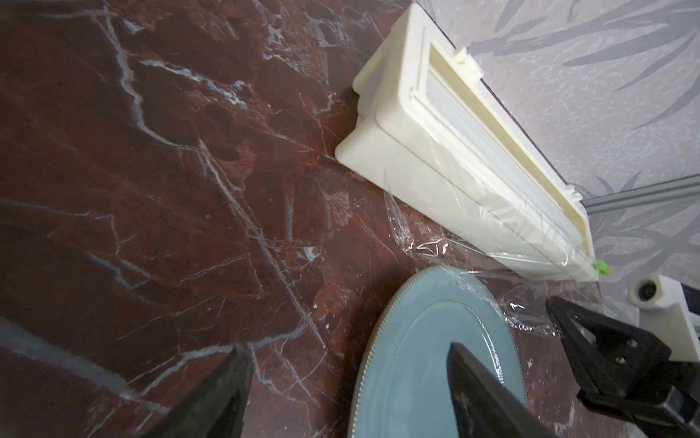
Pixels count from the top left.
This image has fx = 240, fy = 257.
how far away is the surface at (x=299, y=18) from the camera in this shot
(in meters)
About 0.207 meters from the camera.
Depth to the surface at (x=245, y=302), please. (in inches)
Maybe 5.5 inches.
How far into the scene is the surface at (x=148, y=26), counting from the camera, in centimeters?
Approximately 13.9 centimeters.
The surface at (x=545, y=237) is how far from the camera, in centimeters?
It's 22.7 centimeters away.
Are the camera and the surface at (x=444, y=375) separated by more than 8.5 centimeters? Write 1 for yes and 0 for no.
1
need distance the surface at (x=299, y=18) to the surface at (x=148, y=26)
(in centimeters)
My estimate is 11.3 centimeters.
